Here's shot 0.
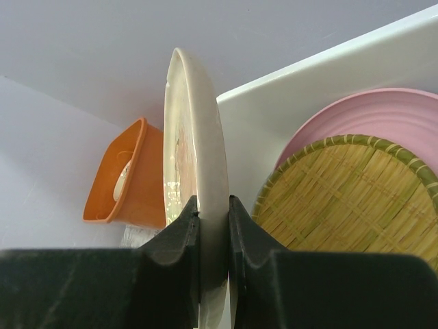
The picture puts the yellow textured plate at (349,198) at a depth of twenty-three centimetres.
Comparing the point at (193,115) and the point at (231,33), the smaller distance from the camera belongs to the point at (193,115).
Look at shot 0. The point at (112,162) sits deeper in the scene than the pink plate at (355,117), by sixty-nine centimetres.
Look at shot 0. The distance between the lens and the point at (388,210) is twenty centimetres.
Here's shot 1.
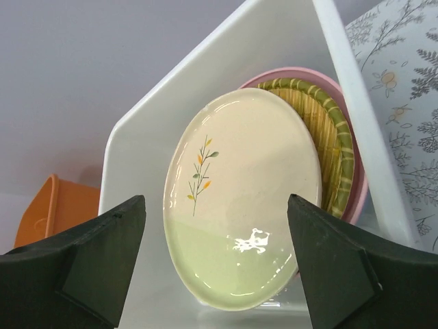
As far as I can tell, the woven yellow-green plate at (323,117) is twenty-one centimetres from the camera.
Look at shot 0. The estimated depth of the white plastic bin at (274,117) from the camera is thirty-five centimetres.
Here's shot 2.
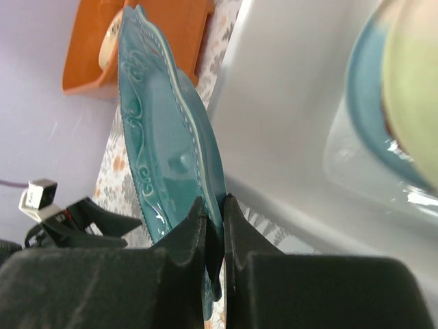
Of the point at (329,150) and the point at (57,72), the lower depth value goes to the point at (329,150).
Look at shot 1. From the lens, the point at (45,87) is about forty-three centimetres away.
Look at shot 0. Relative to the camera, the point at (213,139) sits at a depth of twelve centimetres.
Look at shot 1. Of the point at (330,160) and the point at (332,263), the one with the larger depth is the point at (330,160).
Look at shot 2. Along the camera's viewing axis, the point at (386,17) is twenty-four centimetres out.
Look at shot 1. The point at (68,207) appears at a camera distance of sixty-one centimetres.
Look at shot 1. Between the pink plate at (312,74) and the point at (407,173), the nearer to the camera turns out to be the pink plate at (312,74).
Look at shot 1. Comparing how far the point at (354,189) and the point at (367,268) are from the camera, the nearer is the point at (367,268).
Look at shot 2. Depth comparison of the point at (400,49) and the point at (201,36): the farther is the point at (201,36).
